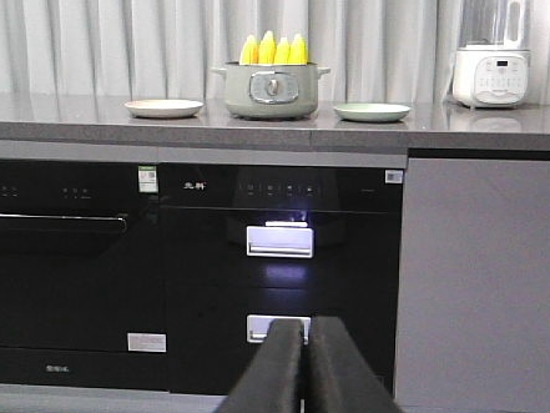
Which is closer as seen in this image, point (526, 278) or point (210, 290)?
point (526, 278)

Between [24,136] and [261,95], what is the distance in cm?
57.1

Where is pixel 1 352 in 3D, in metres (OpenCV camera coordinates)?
(-0.722, 0.388, 1.690)

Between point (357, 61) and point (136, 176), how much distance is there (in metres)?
0.871

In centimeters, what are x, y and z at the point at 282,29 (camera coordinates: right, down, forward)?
(2.4, -56.5, 197.7)

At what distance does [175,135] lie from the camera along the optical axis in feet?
4.789

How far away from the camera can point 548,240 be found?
1.422 meters

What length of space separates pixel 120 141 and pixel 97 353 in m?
0.577

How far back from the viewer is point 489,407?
61.76 inches

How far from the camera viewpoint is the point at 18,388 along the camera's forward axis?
1.725 metres

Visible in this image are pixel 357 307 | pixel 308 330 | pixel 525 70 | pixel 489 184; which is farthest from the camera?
pixel 525 70

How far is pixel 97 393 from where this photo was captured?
5.572ft

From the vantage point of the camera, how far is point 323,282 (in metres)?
1.526

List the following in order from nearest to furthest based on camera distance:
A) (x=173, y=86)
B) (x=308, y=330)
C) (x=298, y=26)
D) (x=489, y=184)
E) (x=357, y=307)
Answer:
(x=308, y=330) → (x=489, y=184) → (x=357, y=307) → (x=298, y=26) → (x=173, y=86)

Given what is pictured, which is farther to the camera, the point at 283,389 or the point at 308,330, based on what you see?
the point at 308,330

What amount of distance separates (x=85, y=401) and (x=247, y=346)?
19.02 inches

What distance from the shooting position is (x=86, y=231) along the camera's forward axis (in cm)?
155.8

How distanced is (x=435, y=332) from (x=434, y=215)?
12.09 inches

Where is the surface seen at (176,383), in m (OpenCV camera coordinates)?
(-0.261, 0.471, 1.660)

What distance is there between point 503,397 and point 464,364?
13.6 cm

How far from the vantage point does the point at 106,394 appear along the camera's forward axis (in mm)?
1696

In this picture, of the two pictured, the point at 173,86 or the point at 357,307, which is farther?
the point at 173,86

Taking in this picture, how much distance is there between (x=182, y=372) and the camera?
1.647m
